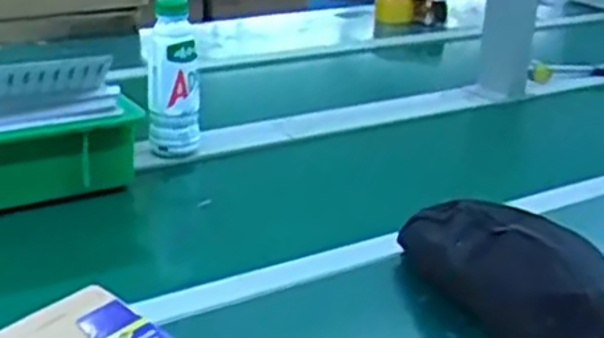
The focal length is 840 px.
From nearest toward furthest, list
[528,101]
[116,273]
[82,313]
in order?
[82,313] → [116,273] → [528,101]

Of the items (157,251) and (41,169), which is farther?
(157,251)

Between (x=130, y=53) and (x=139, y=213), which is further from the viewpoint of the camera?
(x=130, y=53)

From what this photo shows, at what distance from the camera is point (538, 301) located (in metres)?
0.71

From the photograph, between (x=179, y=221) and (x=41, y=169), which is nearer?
(x=41, y=169)

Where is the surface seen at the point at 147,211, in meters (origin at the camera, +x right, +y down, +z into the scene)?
(-0.195, 0.054, 1.057)

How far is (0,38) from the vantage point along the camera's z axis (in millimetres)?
1657

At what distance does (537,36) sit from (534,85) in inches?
31.48

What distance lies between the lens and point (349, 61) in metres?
1.66

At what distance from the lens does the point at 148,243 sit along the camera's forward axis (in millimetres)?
1072

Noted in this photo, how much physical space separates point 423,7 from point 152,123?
1.07 meters

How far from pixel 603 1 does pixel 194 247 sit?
1.81 metres

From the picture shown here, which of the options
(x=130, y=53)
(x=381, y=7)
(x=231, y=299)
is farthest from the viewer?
(x=381, y=7)

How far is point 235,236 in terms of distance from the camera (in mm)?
1189

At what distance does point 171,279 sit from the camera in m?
1.11

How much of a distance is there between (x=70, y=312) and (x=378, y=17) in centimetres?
166.0

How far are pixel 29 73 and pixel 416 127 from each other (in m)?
0.67

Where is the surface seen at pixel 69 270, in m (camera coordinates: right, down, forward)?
(-0.274, 0.119, 0.987)

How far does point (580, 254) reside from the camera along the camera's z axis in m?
0.74

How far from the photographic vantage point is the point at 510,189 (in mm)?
1811

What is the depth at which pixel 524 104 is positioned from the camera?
1475mm

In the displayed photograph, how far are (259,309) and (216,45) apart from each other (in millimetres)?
986

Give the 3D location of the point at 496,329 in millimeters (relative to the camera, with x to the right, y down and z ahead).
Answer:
(168, 139, 726)
